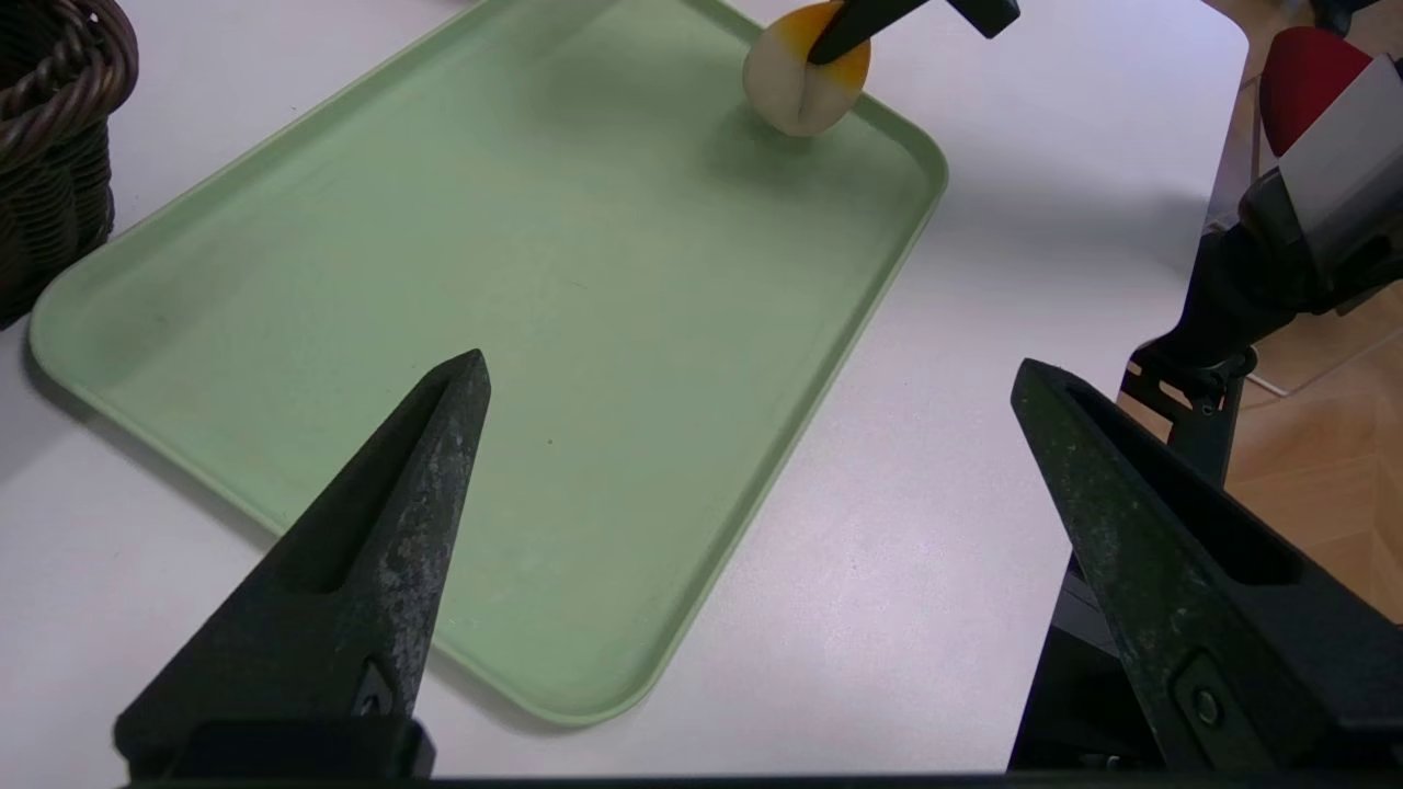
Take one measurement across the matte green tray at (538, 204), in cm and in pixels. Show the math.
Real size ~ 27.0 cm
Edge pixels: (278, 133), (783, 459)
Apparent size = sqrt((783 - 278)**2 + (459 - 133)**2) = 601 px
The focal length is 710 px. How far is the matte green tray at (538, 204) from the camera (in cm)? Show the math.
Distance from the camera = focal length * real size / apparent size = 710 * 27.0 / 601 = 31.9 cm
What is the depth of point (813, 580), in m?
0.29
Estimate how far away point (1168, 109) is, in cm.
51.7
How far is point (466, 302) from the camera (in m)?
0.31
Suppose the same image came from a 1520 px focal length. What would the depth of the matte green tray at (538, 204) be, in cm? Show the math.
Distance from the camera = focal length * real size / apparent size = 1520 * 27.0 / 601 = 68.3 cm
